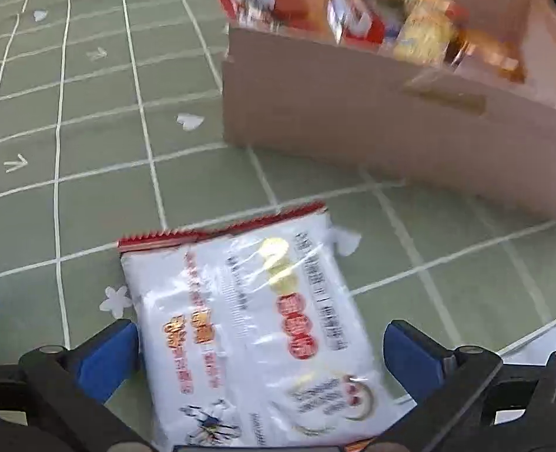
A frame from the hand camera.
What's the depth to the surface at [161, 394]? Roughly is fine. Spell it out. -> thirteen centimetres
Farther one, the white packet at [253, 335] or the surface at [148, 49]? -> the surface at [148, 49]
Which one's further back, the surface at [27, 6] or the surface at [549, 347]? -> the surface at [27, 6]
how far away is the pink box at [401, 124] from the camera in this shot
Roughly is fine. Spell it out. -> nineteen centimetres
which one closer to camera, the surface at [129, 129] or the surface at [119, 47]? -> the surface at [129, 129]
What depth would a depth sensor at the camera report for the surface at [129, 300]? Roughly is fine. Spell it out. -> seventeen centimetres
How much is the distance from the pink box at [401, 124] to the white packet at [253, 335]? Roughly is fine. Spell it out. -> eleven centimetres
